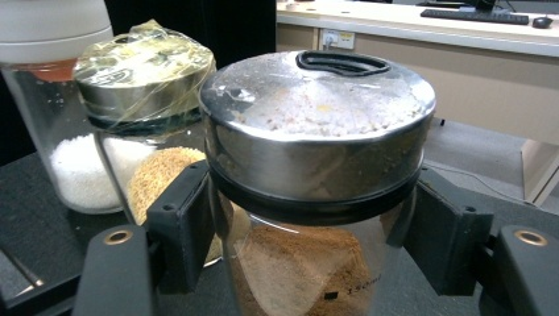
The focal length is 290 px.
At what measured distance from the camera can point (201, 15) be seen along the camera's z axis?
1.217m

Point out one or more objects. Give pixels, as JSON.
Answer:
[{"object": "jar", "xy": [310, 262]}, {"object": "lid", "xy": [317, 99]}]

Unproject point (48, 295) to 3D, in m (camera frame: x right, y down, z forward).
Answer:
(-0.104, 0.062, 0.128)

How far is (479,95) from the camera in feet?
4.120

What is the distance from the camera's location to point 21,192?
21.1 centimetres

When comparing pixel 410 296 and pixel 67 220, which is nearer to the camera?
pixel 410 296

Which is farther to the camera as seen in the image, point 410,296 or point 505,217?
point 505,217

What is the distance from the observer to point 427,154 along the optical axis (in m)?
1.736

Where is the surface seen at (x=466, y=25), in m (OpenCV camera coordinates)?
(0.817, -0.579, 1.242)

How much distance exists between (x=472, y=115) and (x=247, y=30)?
1.106m

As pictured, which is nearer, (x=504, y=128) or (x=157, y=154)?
(x=157, y=154)

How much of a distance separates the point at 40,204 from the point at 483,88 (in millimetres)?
1515

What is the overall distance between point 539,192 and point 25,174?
1.824 m

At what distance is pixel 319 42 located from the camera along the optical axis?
5.092 ft

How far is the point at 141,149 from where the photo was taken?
116 millimetres

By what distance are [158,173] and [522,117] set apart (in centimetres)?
153.6

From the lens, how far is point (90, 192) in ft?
0.574

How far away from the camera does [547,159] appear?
4.286 feet
